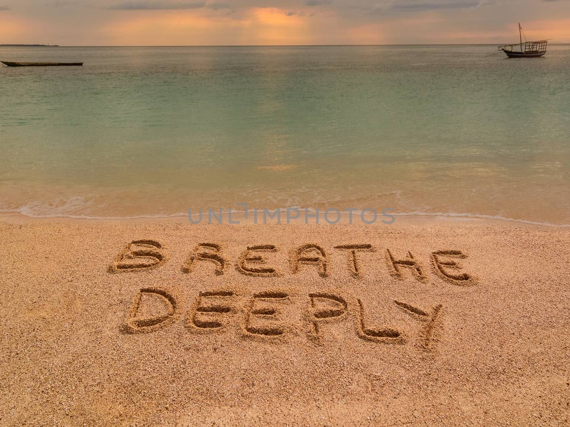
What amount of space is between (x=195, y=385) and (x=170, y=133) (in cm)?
974

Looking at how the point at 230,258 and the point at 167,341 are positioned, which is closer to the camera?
the point at 167,341

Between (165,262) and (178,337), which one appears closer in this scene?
(178,337)

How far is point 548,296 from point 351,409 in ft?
7.86

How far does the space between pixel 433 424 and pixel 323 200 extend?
4212 mm

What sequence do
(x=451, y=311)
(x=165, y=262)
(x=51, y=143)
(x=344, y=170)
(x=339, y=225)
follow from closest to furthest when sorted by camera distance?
(x=451, y=311)
(x=165, y=262)
(x=339, y=225)
(x=344, y=170)
(x=51, y=143)

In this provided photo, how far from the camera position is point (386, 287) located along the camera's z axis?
384 centimetres

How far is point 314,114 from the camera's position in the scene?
48.2 feet

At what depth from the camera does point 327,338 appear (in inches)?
124

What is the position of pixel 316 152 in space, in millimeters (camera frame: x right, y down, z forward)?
(745, -1440, 9194)

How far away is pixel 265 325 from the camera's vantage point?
131 inches

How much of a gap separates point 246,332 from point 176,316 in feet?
2.19

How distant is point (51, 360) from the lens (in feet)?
9.75

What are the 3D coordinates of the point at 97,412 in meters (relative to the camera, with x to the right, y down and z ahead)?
(-1.22, 1.29, 2.55)

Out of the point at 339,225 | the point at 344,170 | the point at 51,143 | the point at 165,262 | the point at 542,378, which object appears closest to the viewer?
the point at 542,378

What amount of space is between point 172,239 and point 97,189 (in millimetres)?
2934

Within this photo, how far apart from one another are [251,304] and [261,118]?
441 inches

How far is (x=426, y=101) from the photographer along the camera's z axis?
1786cm

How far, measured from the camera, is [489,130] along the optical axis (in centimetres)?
1148

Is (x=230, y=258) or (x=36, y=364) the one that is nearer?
(x=36, y=364)

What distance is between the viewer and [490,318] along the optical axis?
3.39 metres

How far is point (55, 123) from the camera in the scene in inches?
513

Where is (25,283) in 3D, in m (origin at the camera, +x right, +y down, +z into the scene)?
(-2.62, 0.71, 3.98)
